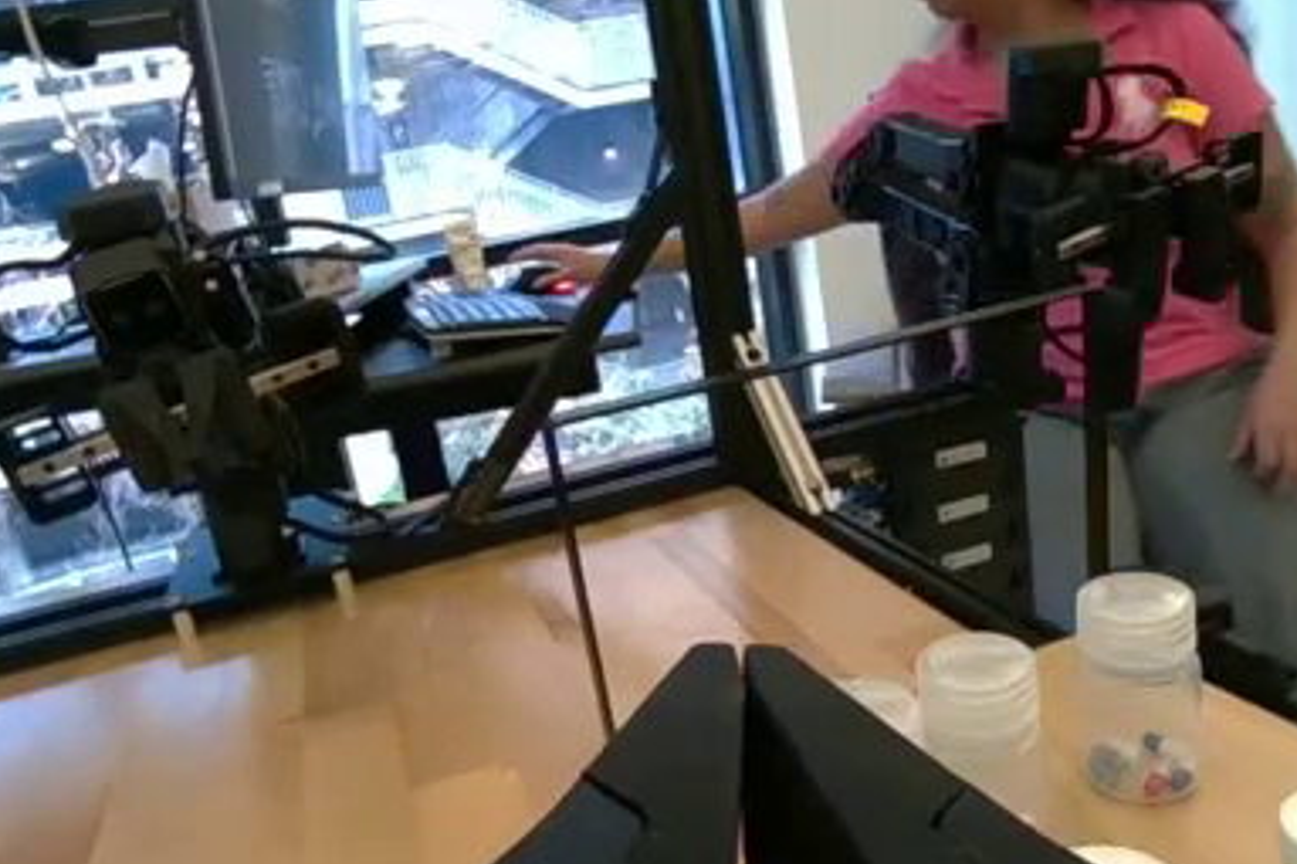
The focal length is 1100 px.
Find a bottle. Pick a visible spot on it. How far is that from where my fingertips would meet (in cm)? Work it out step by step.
Where the fingertips would meet: at (741, 701), depth ≈ 11.0 cm
Bottle: at (1139, 689), depth ≈ 31.8 cm
Ahead = object depth - fingertip depth = 31.8 - 11.0 = 20.8 cm
Right of the fingertips ≈ 13.5 cm
Down from the fingertips ≈ 3.3 cm
Total distance = √(ahead² + right² + down²) = √(20.8² + 13.5² + 3.3²) = 25.0 cm
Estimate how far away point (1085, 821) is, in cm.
32.7
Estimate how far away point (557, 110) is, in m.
3.001
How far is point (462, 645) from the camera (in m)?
0.642
